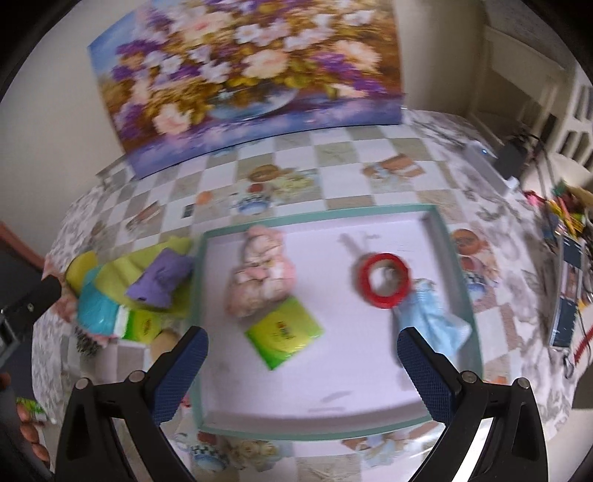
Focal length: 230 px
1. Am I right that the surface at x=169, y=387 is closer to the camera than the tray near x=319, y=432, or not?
yes
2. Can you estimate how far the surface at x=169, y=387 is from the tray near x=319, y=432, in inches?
7 in
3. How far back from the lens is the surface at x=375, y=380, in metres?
0.19 m
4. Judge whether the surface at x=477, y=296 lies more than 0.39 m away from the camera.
no
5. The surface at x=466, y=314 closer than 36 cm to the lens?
yes
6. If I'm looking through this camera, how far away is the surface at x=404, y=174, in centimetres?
30 cm
